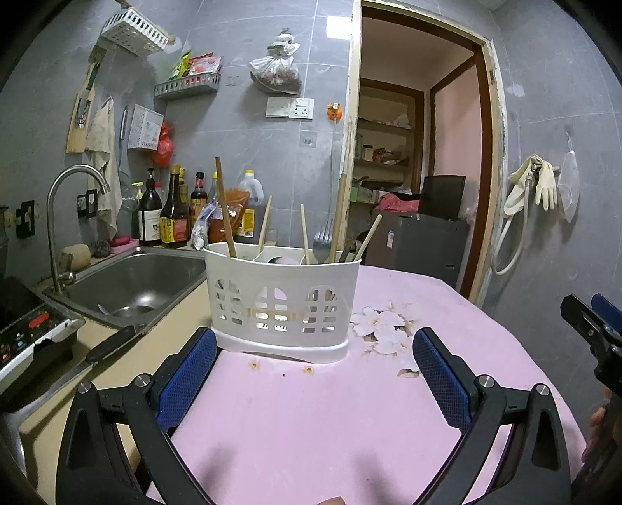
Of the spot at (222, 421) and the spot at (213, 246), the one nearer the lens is the spot at (222, 421).
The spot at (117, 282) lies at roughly 20.0 inches from the camera.
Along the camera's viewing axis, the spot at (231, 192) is 29.5 inches out.
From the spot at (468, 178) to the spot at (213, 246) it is 60.9 inches.
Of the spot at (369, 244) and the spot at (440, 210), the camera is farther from the spot at (369, 244).
